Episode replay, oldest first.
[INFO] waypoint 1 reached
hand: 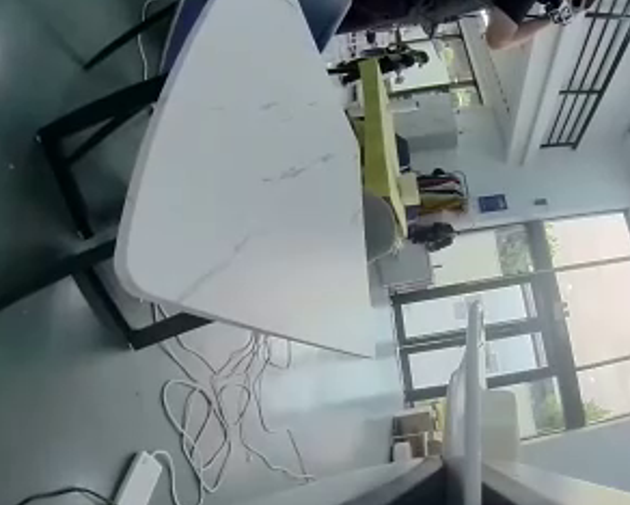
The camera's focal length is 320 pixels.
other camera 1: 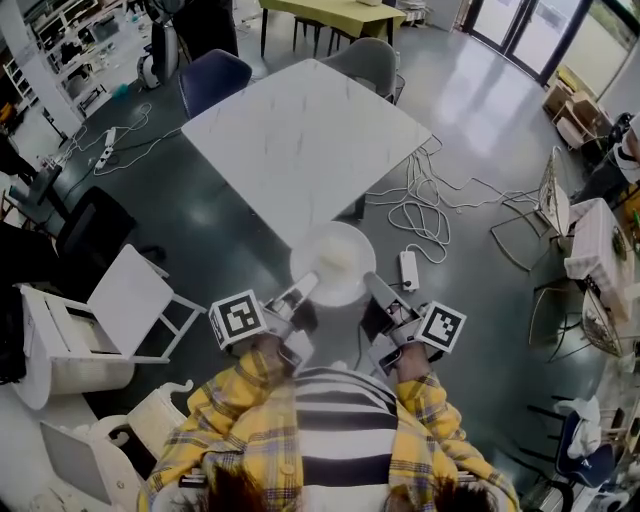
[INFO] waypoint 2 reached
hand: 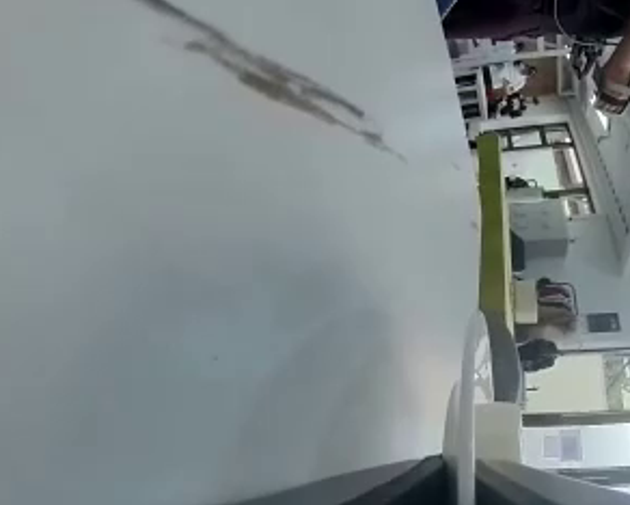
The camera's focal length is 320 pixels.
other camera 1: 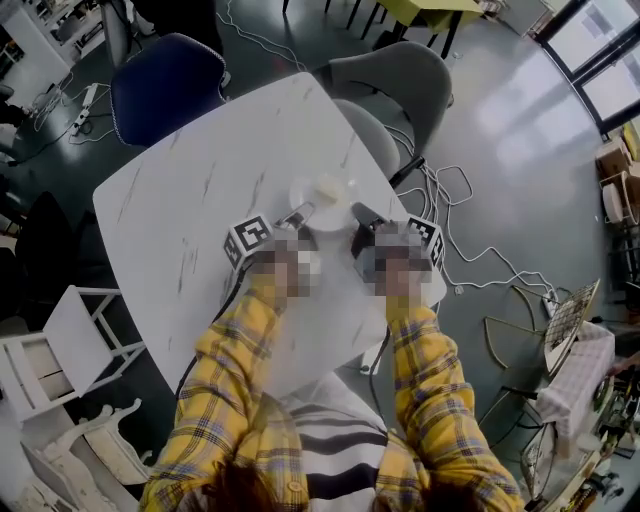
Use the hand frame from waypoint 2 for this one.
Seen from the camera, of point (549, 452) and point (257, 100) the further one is point (549, 452).
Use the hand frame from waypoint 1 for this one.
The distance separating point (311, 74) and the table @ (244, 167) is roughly 0.41m.
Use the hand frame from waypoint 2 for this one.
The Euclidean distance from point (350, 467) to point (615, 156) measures 5.70m.
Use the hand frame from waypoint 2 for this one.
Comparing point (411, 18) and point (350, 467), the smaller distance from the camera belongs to point (350, 467).
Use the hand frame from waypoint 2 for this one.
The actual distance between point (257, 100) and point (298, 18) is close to 0.04m.
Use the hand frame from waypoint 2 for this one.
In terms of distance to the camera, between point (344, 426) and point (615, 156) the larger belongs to point (615, 156).
